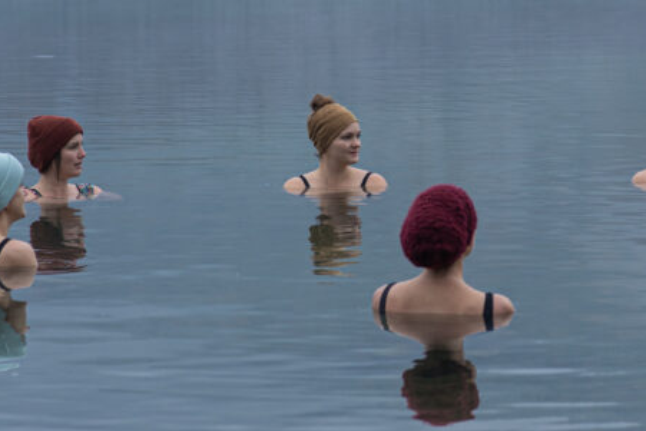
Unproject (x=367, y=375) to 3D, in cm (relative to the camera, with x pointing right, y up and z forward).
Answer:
(29, -105, 1229)

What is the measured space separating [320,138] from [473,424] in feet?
26.6

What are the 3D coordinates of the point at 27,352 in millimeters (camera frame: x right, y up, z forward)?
(-2062, -960, 13275)

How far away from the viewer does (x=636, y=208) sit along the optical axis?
60.4 ft

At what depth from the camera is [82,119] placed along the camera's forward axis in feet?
86.0

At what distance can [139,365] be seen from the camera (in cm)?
1277

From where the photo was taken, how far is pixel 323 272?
1578 cm

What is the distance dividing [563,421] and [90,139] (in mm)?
14078

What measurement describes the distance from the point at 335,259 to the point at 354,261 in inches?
7.2

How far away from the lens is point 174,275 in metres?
15.8

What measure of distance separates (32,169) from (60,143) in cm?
356

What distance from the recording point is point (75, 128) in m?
18.5

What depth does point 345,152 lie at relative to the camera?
18920mm

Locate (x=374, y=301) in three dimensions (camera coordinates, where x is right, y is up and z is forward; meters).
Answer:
(0.38, -0.64, 13.85)

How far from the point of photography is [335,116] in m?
18.4

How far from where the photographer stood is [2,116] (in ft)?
86.4

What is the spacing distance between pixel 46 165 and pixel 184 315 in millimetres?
5006
